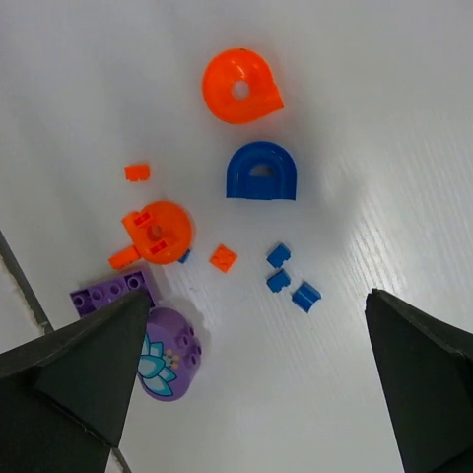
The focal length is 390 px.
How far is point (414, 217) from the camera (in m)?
0.27
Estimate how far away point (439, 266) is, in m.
0.28
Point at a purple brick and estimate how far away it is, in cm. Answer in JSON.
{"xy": [89, 300], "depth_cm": 29.1}
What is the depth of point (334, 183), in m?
0.27
